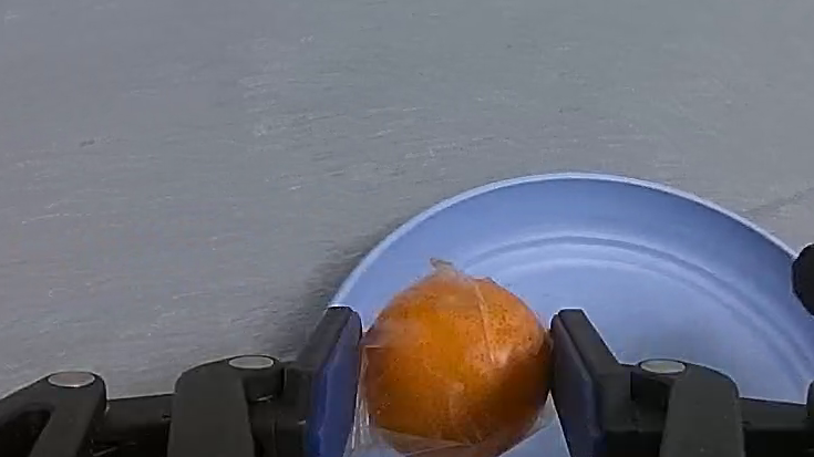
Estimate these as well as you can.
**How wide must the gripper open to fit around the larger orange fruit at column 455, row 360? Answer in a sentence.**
The width across the larger orange fruit at column 455, row 360 works out to 0.035 m.

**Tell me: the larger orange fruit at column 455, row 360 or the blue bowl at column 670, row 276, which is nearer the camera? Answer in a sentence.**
Of the larger orange fruit at column 455, row 360 and the blue bowl at column 670, row 276, the shallower in depth is the larger orange fruit.

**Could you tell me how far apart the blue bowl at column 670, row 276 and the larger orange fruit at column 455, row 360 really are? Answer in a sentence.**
As the crow flies, the blue bowl at column 670, row 276 to the larger orange fruit at column 455, row 360 is 0.165 m.

